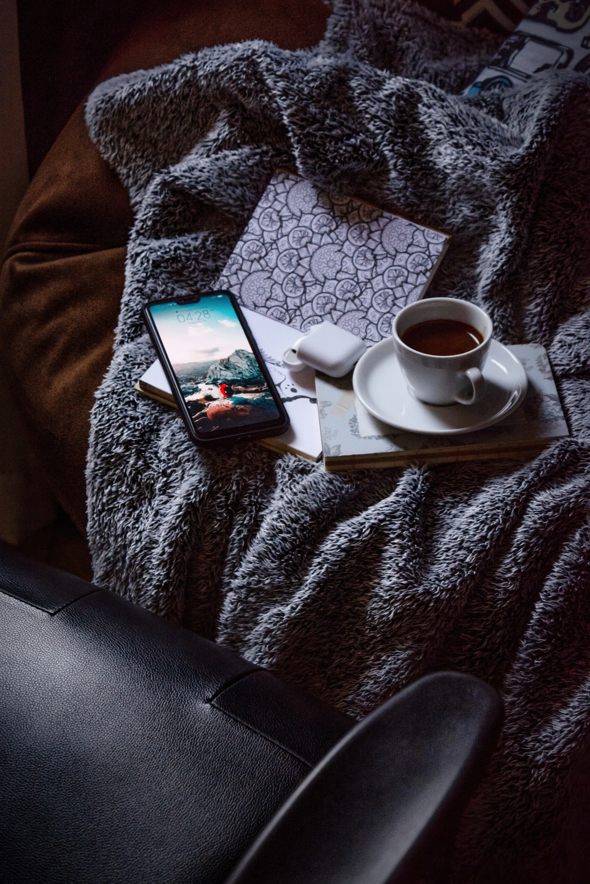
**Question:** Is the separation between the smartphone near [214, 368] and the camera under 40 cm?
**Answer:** no

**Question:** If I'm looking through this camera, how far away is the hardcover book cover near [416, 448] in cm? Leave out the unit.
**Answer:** 76.1

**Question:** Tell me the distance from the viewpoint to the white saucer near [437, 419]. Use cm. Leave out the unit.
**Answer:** 76.4

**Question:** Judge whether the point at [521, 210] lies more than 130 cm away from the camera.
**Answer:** no

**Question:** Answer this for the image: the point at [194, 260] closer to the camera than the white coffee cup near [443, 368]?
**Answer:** no

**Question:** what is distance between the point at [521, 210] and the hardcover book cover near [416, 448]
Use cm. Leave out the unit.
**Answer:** 25.6

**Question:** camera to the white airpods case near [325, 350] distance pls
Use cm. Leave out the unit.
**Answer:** 81.1

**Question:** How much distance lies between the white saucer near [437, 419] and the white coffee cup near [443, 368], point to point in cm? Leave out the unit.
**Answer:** 5.2

